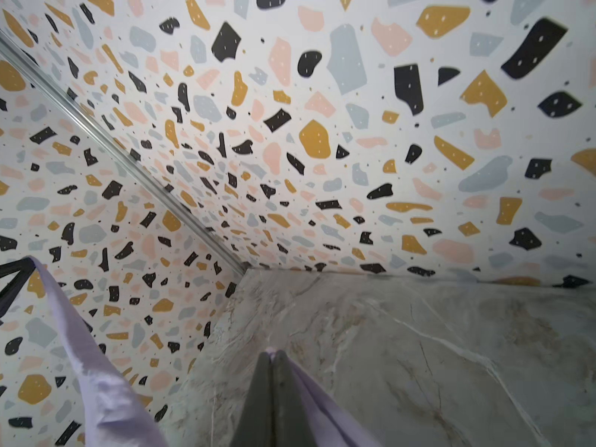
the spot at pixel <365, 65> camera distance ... 302 millimetres.
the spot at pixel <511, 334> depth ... 390 millimetres.
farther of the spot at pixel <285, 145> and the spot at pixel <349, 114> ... The spot at pixel <285, 145>.
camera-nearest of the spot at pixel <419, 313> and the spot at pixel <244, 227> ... The spot at pixel <419, 313>.
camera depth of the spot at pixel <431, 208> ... 414 millimetres.
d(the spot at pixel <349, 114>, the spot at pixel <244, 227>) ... 466 millimetres.
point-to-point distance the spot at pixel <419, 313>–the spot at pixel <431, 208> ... 185 millimetres.
